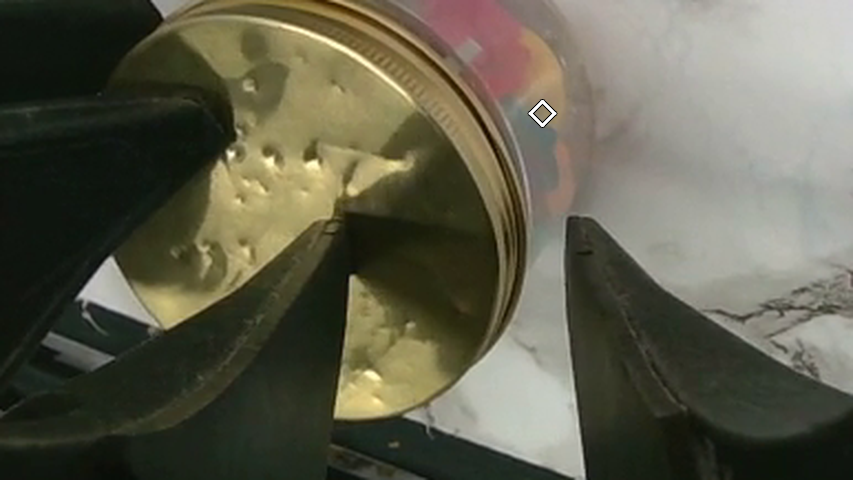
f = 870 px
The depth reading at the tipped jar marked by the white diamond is 16.8 centimeters.
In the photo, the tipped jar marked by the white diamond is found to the right of the gripper.
